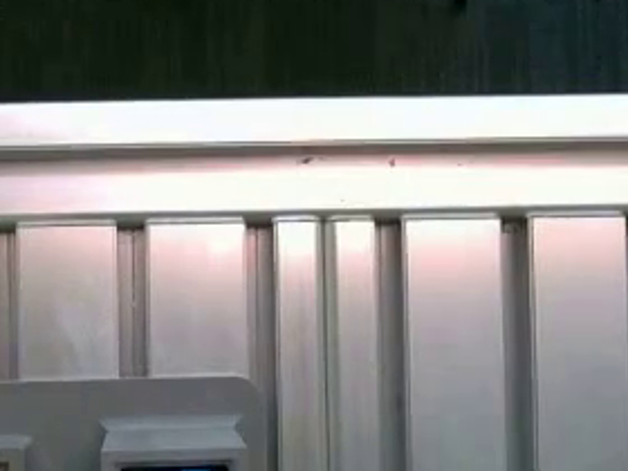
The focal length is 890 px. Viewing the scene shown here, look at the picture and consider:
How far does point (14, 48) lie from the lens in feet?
3.437

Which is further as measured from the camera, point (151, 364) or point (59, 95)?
point (59, 95)

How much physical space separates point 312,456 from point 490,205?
0.313 feet

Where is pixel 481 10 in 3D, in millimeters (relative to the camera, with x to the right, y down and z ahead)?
(203, -279, 1164)

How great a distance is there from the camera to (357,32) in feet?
3.698

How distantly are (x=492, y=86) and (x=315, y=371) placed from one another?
0.931 m

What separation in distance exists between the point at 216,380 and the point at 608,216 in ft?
0.440

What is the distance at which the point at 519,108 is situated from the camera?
0.961ft

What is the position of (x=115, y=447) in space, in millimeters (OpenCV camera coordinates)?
(-52, 56, 228)

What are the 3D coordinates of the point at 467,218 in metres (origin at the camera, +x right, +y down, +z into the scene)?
(0.047, -0.005, 0.288)

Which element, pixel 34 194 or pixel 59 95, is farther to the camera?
pixel 59 95

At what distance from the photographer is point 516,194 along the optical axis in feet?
0.954

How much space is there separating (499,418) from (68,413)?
5.23 inches

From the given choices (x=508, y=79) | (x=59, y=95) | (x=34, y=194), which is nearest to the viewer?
(x=34, y=194)

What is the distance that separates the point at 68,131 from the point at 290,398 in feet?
0.350

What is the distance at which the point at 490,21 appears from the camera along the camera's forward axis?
3.817 ft

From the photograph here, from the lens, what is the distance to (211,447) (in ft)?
0.747

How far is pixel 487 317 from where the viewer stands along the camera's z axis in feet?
0.941

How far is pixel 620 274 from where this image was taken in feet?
0.969

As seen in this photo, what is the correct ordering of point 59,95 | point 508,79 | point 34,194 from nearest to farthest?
point 34,194 → point 59,95 → point 508,79

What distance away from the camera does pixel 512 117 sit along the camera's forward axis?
0.292m
